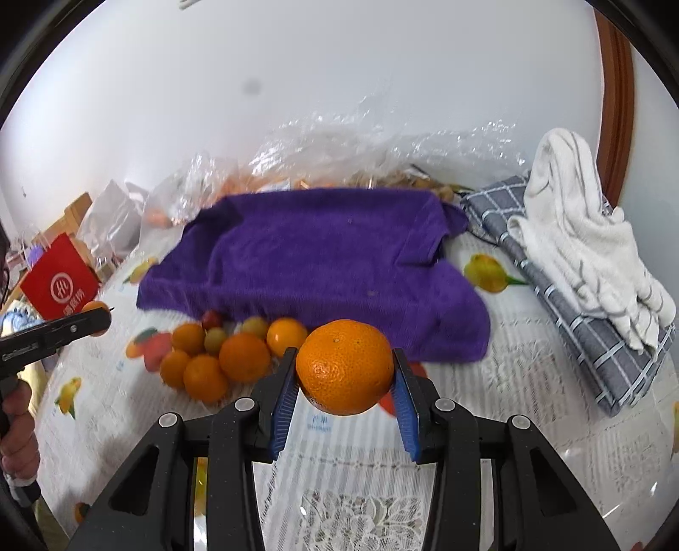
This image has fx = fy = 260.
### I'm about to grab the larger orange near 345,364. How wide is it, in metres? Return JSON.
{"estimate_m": 0.038}

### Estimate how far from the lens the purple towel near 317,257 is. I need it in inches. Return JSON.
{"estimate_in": 11.5}

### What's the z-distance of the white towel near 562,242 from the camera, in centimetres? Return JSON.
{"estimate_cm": 19.1}

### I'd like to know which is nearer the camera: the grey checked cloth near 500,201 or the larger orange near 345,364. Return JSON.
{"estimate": "larger orange"}

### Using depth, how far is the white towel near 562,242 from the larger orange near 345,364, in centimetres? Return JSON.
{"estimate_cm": 24.9}

